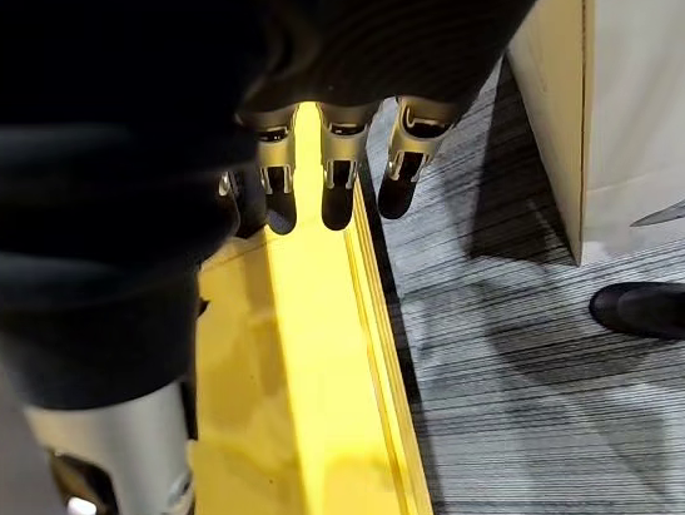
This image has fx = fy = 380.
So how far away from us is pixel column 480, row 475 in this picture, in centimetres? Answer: about 57.0 cm
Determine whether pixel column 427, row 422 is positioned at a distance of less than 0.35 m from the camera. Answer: no
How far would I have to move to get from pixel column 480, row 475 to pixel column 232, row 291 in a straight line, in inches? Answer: about 18.4 in
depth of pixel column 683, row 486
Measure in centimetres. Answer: about 46.5 cm
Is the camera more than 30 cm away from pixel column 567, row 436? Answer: yes
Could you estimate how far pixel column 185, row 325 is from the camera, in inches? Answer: about 2.5 in
